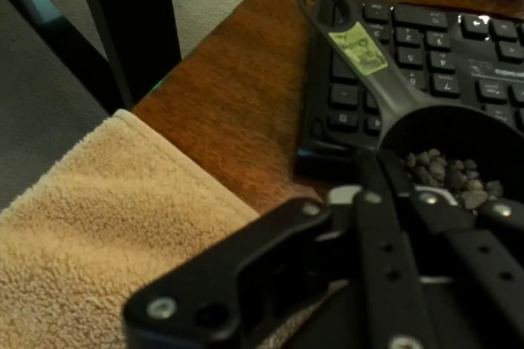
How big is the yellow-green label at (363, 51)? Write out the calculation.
True size ≈ 2.2 cm
Endpoints: (346, 31), (378, 70)
Size in pixels = √((378 − 346)² + (70 − 31)²) = 50 px
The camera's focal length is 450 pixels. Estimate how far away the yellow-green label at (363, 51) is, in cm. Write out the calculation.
Depth = focal length × true size ÷ size in pixels = 450 × 2.2 ÷ 50 = 19.8 cm
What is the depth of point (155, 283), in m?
0.092
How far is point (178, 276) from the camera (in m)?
0.094
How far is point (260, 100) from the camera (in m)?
0.256
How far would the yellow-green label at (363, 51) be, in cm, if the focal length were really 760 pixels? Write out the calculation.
Depth = focal length × true size ÷ size in pixels = 760 × 2.2 ÷ 50 = 33.4 cm
